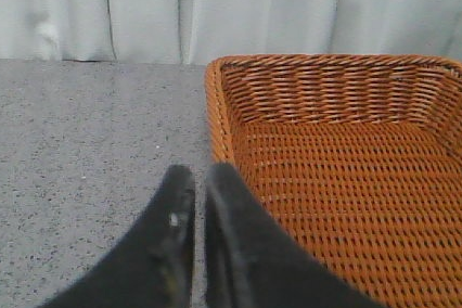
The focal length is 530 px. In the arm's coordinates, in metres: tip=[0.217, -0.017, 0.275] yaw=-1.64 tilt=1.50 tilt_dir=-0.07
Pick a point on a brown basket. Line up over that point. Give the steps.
Brown basket: pixel (220, 98)
Going straight down, the gripper lands: below the picture
Offset right in the picture ≈ 0.027 m
Offset up in the picture ≈ 0.275 m
Picture right, in the arm's axes = (cos(yaw), sin(yaw)) = (cos(-1.64), sin(-1.64)) = (-0.069, -0.998)
Picture up, in the arm's axes = (-sin(yaw), cos(yaw)) = (0.998, -0.069)
Move = offset right × picture right + offset up × picture up = 0.027 × (-0.069, -0.998) + 0.275 × (0.998, -0.069) = (0.273, -0.046) m
Goal = tip + move = (0.217, -0.017) + (0.273, -0.046) = (0.490, -0.063) m
Distance to move = √(0.273² + (-0.046)²) = 0.277 m
Lined up before the move (within 0.02 m)? 0.277 ≥ 0.02, so no
